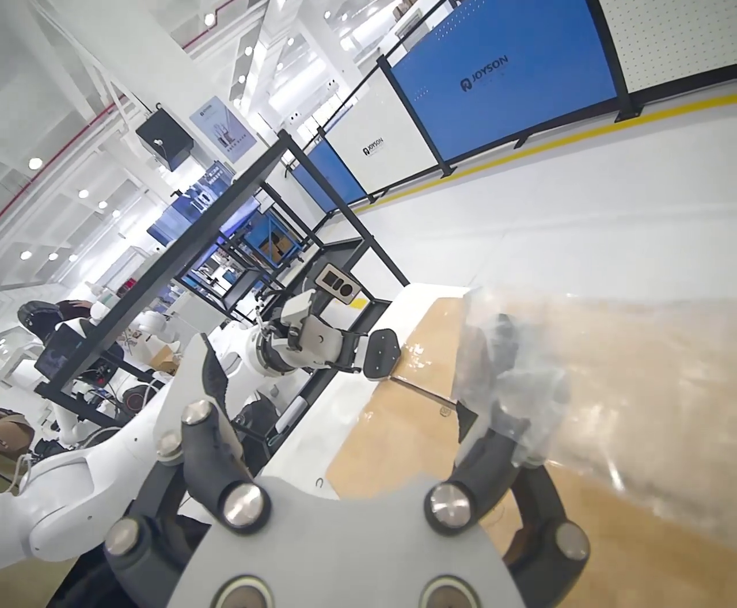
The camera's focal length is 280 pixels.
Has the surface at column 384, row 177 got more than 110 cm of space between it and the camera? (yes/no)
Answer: yes
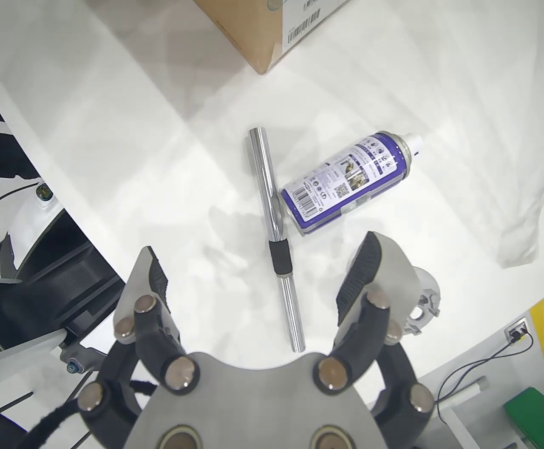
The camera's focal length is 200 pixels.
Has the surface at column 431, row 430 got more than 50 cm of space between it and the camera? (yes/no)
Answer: yes
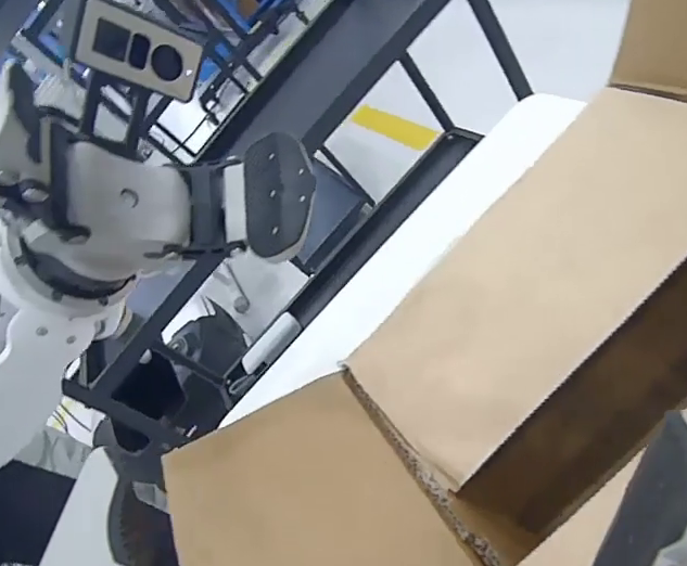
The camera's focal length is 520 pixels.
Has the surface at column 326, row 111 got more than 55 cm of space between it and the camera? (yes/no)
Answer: yes
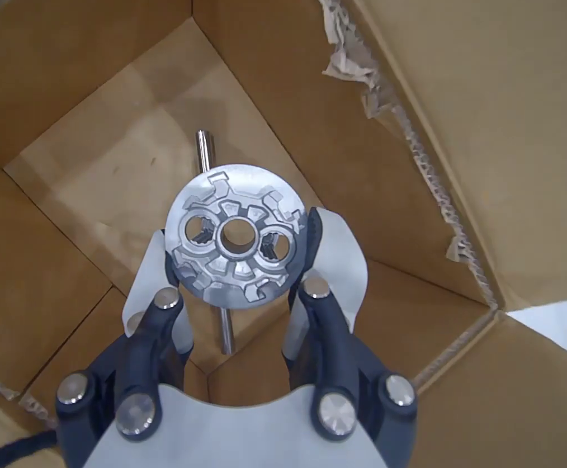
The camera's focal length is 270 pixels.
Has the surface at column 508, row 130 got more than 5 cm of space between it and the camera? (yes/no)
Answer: yes
